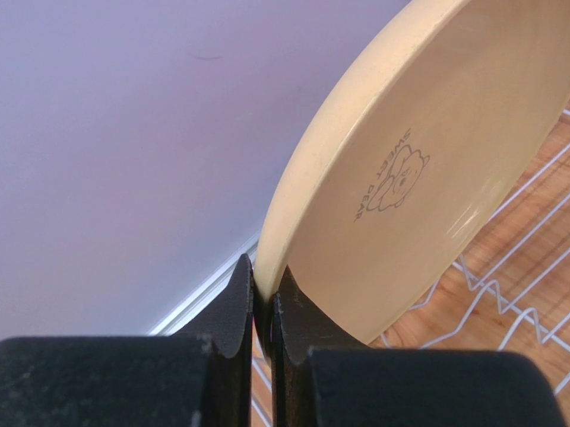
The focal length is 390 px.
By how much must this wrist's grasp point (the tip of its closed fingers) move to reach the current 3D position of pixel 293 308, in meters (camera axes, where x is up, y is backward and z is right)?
(-0.002, 0.056, 0.009)

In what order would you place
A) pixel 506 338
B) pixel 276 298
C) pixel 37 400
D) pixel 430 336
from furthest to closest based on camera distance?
pixel 430 336
pixel 506 338
pixel 276 298
pixel 37 400

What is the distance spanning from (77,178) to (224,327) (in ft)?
0.995

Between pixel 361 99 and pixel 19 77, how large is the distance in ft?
0.915

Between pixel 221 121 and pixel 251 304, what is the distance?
1.015 feet

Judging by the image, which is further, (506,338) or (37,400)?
(506,338)

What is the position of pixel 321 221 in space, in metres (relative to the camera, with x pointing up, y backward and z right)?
(-0.003, -0.141, 0.013)

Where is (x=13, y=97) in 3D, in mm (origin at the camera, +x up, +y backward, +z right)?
(84, -267, -196)

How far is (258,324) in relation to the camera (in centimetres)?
8.3

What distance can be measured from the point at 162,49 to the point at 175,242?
209mm

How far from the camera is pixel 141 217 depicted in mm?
388

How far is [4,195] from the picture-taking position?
11.84 inches

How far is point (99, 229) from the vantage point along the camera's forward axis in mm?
366

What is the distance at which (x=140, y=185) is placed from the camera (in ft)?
1.202

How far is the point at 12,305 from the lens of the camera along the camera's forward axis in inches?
14.14

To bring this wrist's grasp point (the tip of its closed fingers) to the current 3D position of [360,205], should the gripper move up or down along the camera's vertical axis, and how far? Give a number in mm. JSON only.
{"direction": "up", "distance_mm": 23}

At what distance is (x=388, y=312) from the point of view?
8.77 inches

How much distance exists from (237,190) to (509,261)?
279mm

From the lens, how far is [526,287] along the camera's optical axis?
0.332m

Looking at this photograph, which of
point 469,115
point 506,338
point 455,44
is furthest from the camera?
point 506,338

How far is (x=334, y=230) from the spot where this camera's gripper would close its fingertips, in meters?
0.030

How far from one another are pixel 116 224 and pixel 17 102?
0.465ft

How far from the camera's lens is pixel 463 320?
1.100 feet

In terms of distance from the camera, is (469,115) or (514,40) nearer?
(514,40)

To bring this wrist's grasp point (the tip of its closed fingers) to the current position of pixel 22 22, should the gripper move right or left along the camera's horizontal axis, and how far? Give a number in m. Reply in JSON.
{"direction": "left", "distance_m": 0.168}

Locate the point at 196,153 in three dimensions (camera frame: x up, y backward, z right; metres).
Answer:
(0.060, -0.382, -0.089)
